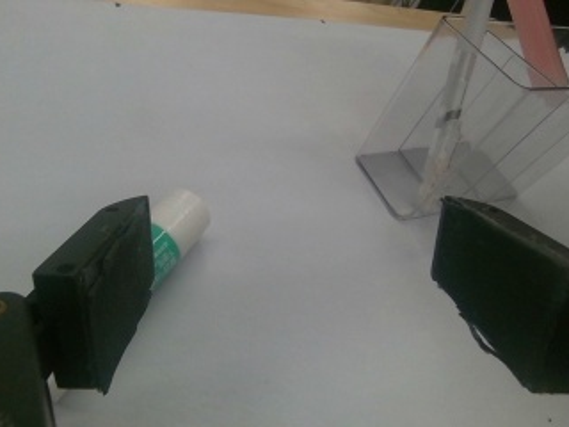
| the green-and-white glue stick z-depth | 16.5 cm |
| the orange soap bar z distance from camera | Not in frame |
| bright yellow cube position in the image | No bright yellow cube in this image |
